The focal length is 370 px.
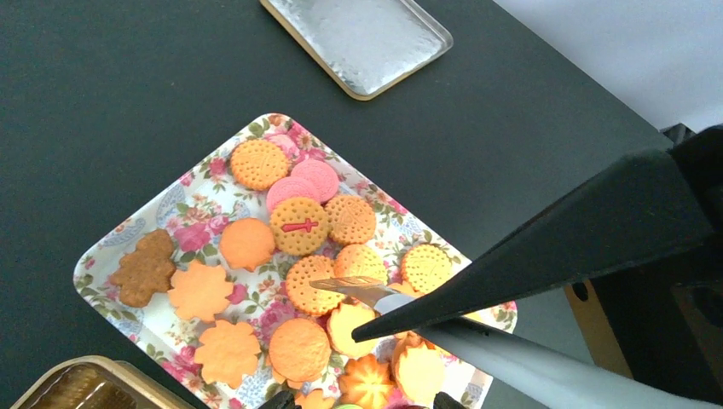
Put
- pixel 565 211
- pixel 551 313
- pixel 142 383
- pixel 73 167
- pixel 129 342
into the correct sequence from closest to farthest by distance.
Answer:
pixel 565 211 → pixel 142 383 → pixel 129 342 → pixel 73 167 → pixel 551 313

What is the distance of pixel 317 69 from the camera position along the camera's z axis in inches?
15.88

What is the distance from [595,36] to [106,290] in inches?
27.29

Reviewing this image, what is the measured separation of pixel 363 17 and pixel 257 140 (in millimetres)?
236

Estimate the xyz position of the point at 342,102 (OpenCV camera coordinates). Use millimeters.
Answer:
(-24, -111, 393)

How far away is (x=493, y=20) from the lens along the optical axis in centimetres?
54.5

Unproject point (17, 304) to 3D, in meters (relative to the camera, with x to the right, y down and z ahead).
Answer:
(-0.226, 0.063, 0.239)

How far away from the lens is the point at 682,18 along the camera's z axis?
0.491 m

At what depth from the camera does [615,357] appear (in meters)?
0.110

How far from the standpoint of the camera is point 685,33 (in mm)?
500

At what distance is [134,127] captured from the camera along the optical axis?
0.313 meters

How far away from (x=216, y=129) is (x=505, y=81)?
0.370 metres

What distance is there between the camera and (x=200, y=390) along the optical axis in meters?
0.240

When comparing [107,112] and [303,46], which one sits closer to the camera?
[107,112]

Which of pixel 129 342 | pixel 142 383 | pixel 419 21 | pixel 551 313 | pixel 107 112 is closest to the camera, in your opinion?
pixel 142 383

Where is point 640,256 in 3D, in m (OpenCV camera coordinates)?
(0.050, 0.009, 0.067)

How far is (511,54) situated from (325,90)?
29.8 centimetres

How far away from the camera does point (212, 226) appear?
29.7 centimetres

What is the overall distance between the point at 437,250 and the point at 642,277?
241 millimetres

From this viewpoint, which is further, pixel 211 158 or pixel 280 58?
pixel 280 58

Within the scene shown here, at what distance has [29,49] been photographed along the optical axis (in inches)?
12.35

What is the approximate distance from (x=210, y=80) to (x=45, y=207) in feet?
0.566

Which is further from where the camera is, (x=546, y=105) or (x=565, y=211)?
(x=546, y=105)
